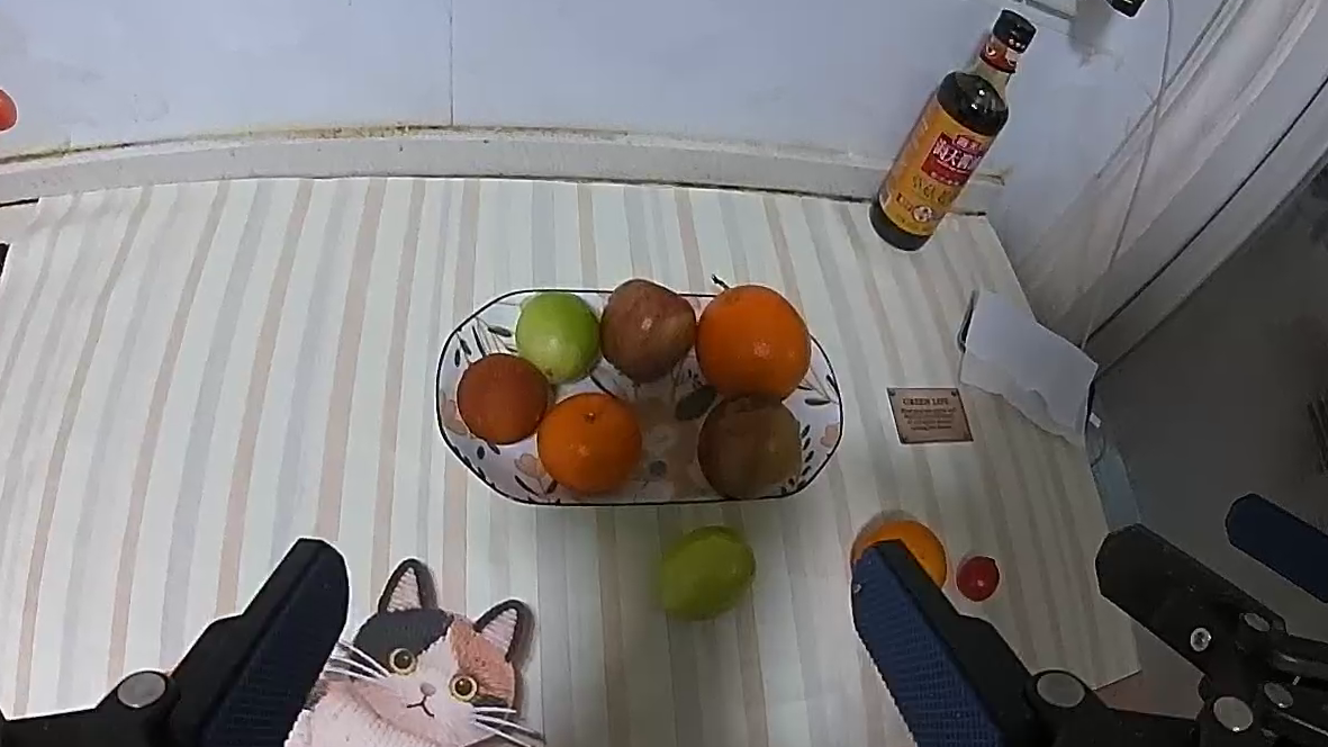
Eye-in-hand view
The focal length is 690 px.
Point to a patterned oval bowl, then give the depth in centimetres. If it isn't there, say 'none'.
[825, 443], 44.4 cm
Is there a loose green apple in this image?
yes
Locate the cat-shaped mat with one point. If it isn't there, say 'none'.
[401, 713]
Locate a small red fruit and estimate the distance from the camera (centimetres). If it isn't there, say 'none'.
[977, 575], 41.1 cm
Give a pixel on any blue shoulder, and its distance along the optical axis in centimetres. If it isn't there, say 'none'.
none
